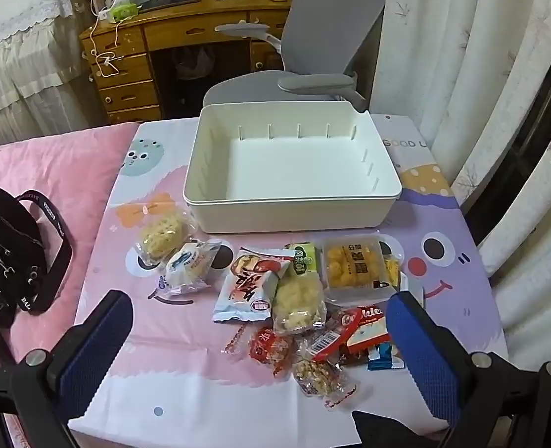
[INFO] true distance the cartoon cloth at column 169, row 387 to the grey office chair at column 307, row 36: 43.2 inches
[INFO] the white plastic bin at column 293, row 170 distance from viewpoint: 23.6 inches
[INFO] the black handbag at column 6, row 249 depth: 18.5 inches
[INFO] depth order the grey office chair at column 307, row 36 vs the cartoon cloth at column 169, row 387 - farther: the grey office chair
